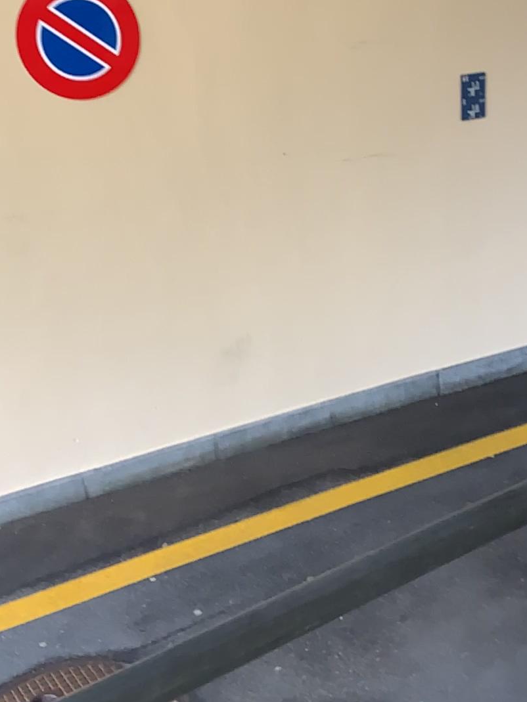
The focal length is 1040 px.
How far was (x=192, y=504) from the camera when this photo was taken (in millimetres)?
4778

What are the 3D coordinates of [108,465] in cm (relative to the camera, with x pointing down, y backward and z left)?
(52, -491, 71)

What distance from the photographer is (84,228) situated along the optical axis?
176 inches

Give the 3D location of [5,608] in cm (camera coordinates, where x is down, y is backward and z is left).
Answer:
(99, -420, 99)

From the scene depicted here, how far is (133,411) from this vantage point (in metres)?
4.88

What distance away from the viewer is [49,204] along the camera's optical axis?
14.4ft

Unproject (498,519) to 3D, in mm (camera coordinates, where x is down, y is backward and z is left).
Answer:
(175, -1092, -245)

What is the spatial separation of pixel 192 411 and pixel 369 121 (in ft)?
5.29

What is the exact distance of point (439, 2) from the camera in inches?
187

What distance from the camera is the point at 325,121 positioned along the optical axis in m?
4.77

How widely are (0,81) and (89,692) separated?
11.8 ft

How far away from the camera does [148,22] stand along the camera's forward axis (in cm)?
427

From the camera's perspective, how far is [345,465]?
16.6ft

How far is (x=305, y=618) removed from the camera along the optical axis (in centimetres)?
93
